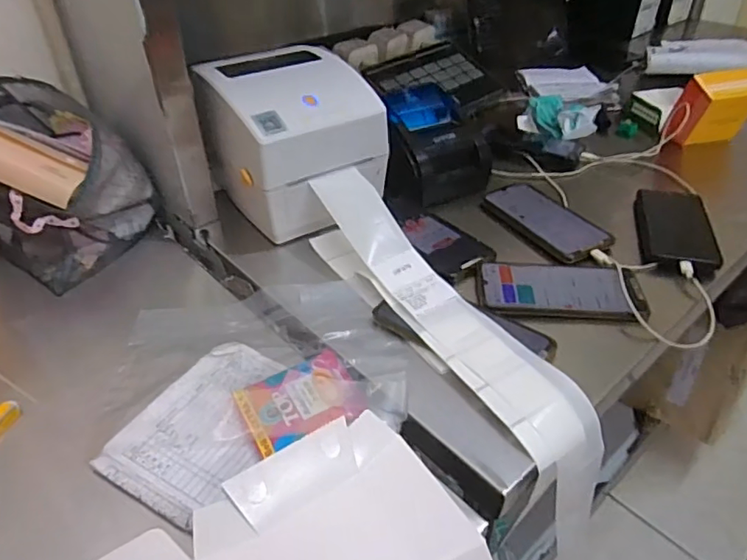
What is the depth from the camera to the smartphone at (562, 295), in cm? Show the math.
Edges: (475, 289), (644, 296)
Real span parallel to the image plane ≈ 18.3 cm
Apparent span = sqrt((644 - 475)^2 + (296 - 289)^2) = 169 px
Focal length ≈ 550 px
Distance from the camera = focal length * real span / apparent span = 550 * 18.3 / 169 = 59.6 cm
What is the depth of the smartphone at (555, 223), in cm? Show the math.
Edges: (487, 193), (589, 255)
Real span parallel to the image plane ≈ 15.5 cm
Apparent span = sqrt((589 - 487)^2 + (255 - 193)^2) = 119 px
Distance from the camera = focal length * real span / apparent span = 550 * 15.5 / 119 = 71.6 cm
